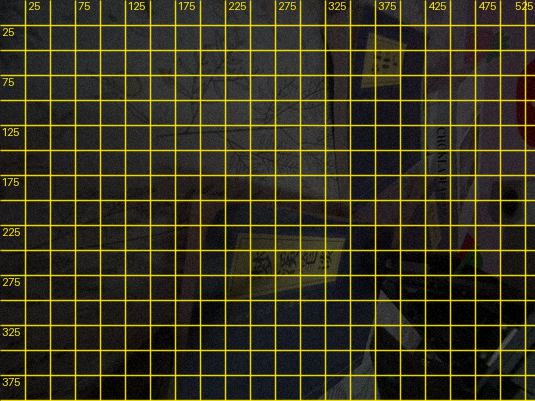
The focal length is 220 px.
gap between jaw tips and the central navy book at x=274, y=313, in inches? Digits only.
1.1
